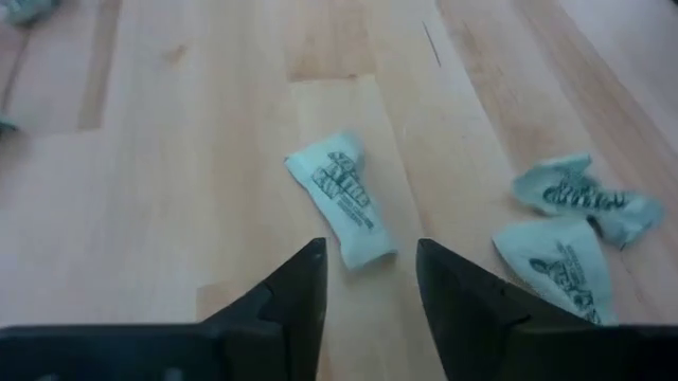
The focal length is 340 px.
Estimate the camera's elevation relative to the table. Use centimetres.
around 12.7 cm
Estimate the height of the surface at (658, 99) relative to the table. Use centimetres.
around 0.0 cm
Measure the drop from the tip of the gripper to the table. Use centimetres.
around 2.0 cm
